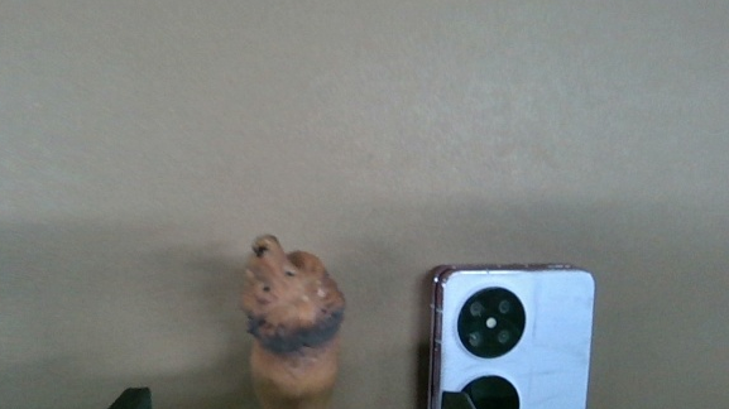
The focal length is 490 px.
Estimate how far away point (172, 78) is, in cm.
19.9
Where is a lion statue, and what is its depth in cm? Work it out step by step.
Pixel: (292, 370)
Opposite edges: (251, 374), (338, 363)
Size in the image = √((338 − 251)² + (374 − 363)²) = 88 px
Real size ≈ 2.9 cm
Depth = focal length × real size ÷ size in the image = 490 × 2.9 ÷ 88 = 16.1 cm
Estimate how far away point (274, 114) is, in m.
0.21
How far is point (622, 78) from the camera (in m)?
0.23
